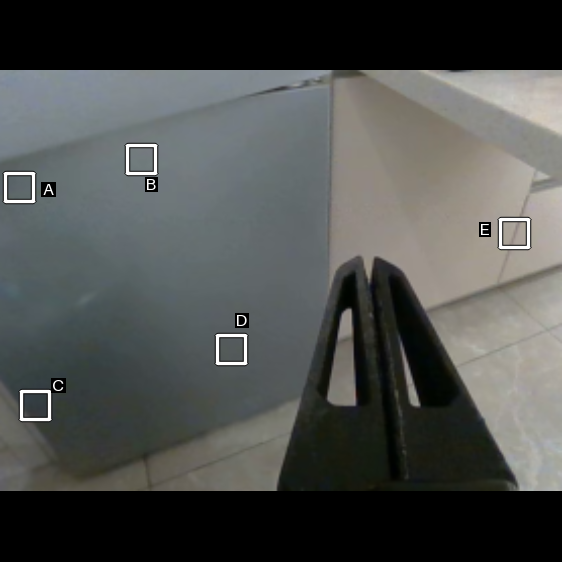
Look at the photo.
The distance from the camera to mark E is 1.199 m.
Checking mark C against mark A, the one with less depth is mark A.
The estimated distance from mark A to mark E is 1.162 m.
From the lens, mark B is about 0.630 m away.
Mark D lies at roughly 0.905 m from the camera.
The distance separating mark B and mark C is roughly 0.477 m.
